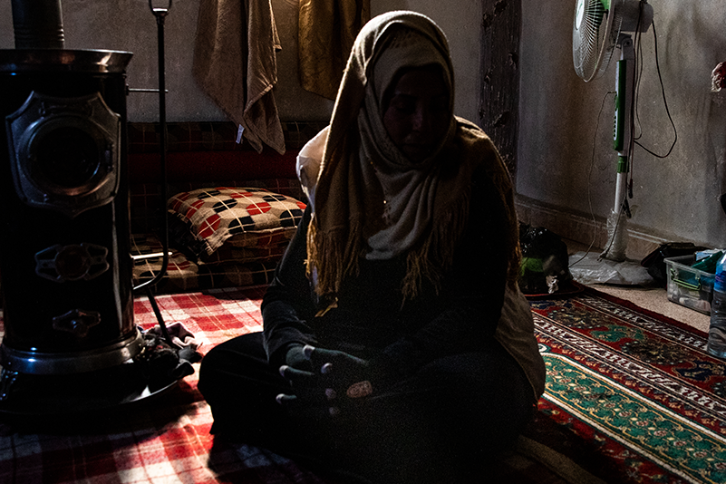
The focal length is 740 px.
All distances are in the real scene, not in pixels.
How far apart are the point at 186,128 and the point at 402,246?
2662 mm

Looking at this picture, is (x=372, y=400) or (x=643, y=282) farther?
(x=643, y=282)

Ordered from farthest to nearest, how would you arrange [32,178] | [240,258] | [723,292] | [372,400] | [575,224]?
[575,224], [240,258], [723,292], [32,178], [372,400]

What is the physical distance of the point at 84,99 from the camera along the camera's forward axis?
6.31ft

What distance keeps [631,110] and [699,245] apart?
2.40 ft

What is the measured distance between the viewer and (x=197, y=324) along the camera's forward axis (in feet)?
9.62

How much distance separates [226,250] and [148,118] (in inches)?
44.5

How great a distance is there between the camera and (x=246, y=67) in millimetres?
4064

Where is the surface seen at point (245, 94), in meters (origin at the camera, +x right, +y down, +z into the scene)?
(-0.66, -0.82, 4.08)

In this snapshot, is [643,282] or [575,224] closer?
[643,282]

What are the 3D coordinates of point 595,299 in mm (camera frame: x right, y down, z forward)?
(1031, 254, 3278)

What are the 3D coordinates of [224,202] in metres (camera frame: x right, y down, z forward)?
(-0.68, -0.20, 3.62)

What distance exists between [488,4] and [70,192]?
349cm

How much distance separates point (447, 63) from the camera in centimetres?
161

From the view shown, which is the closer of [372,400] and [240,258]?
[372,400]

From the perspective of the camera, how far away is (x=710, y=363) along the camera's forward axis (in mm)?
2518

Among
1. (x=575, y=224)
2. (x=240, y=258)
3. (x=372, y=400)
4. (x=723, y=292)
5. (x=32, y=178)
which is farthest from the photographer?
(x=575, y=224)

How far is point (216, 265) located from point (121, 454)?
1620mm

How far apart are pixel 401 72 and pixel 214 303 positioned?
1912 millimetres

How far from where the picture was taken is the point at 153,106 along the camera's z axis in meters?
4.04

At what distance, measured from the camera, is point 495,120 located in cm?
485

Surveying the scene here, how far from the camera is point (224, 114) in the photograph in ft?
13.8

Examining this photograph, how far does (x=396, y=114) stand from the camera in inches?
63.1
